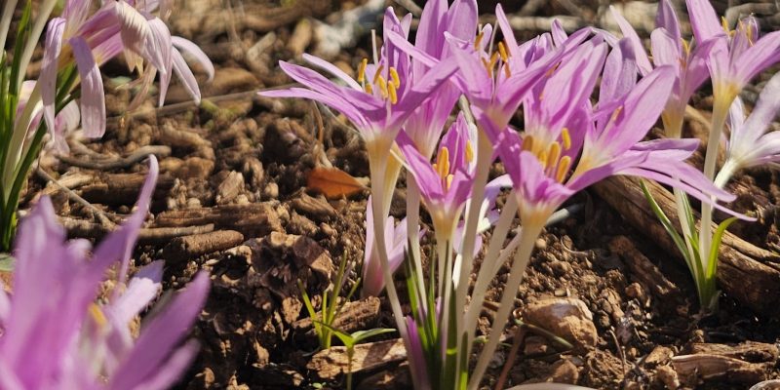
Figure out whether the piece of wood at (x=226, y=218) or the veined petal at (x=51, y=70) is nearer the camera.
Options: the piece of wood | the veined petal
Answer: the veined petal
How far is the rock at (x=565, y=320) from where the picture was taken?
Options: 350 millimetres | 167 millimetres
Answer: 350 millimetres
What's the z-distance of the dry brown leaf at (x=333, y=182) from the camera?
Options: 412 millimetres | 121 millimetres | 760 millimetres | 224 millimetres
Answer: 412 millimetres
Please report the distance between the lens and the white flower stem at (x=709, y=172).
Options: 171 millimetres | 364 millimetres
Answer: 364 millimetres
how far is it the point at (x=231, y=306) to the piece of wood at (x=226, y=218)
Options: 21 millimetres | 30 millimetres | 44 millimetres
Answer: 44 millimetres
